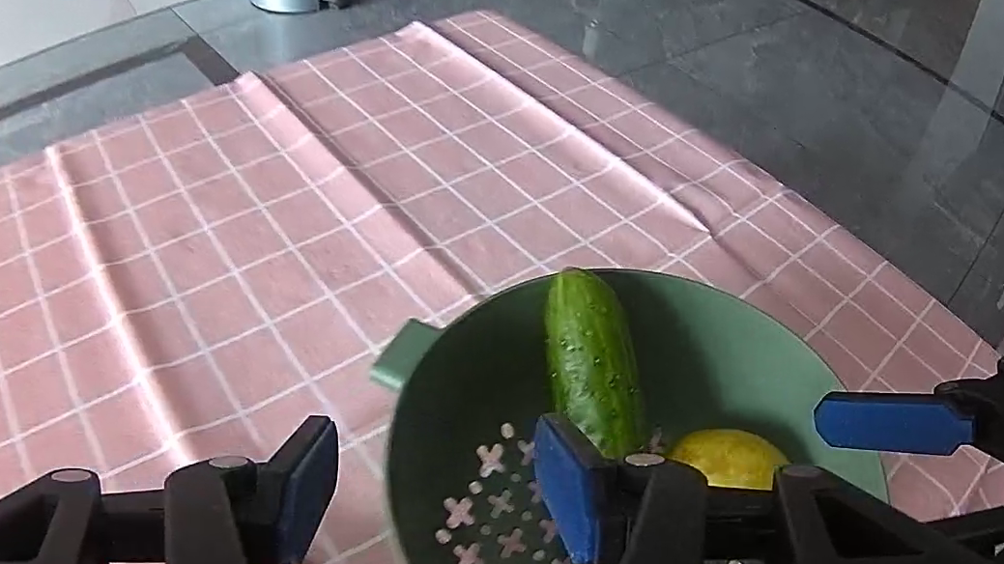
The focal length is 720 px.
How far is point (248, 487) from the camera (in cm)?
10.2
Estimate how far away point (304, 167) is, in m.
0.489
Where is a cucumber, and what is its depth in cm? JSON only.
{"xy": [594, 380], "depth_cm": 27.6}
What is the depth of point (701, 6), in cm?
176.1
